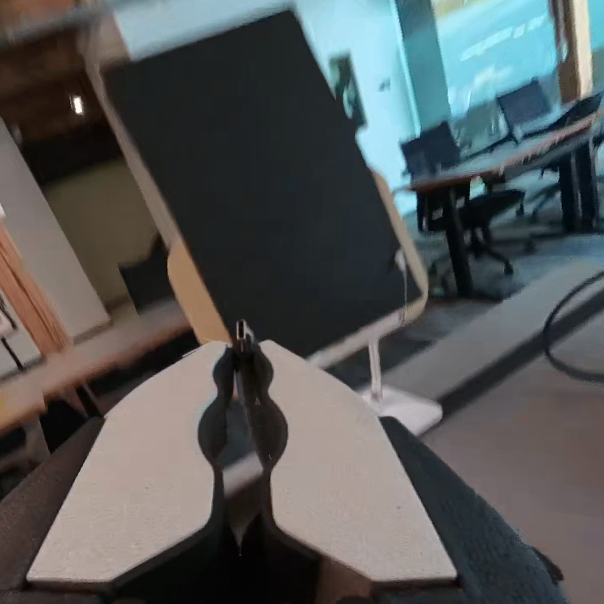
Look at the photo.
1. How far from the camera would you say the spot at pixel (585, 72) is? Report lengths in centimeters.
447.2 cm
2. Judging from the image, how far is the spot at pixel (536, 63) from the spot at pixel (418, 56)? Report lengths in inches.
48.0 in
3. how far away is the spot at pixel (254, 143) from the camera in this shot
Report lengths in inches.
24.3 in
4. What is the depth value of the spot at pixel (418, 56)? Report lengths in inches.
227.4 in
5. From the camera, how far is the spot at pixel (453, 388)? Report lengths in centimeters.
71.7 cm
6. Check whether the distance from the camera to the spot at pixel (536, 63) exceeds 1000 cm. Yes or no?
No
